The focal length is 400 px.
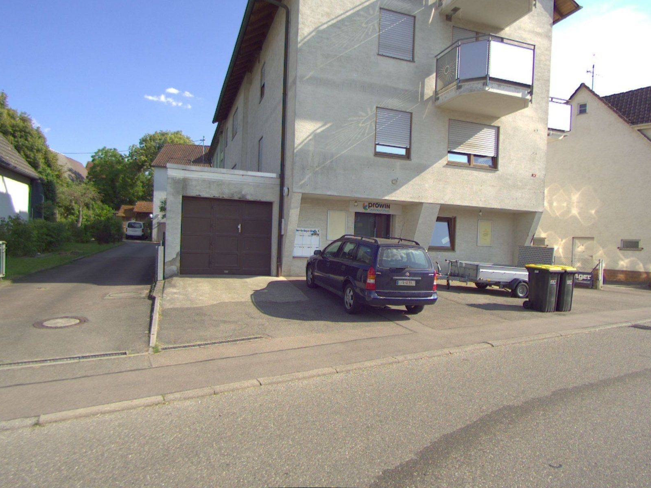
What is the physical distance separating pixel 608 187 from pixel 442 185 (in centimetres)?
1423

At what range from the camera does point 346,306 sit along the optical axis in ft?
26.4

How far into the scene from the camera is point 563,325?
7.94m

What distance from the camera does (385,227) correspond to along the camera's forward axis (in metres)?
13.5

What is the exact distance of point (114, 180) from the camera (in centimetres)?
7502

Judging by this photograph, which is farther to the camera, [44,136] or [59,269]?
[44,136]

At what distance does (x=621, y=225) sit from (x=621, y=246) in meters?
1.04

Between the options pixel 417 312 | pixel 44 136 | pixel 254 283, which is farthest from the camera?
pixel 44 136

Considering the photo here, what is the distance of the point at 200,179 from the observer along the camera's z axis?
36.0 feet

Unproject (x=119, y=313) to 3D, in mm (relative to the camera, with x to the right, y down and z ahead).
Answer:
(-3538, 1146, 6746)

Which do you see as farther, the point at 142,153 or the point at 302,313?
the point at 142,153

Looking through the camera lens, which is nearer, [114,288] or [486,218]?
[114,288]

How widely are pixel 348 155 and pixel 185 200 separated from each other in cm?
473

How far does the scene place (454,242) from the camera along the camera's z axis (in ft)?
46.0

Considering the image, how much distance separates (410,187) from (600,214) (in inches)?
600

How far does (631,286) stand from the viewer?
1791 centimetres

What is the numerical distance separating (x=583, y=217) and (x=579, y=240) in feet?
4.07

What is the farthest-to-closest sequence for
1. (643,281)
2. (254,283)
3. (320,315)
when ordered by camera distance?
(643,281) → (254,283) → (320,315)

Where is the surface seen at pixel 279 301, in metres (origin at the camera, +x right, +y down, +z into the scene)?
(-0.99, 1.17, 8.49)

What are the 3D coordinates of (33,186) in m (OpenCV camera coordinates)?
(-15.05, -2.84, 20.16)

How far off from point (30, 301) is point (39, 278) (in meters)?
3.69

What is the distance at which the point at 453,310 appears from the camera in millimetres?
8772

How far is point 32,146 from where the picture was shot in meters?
30.2
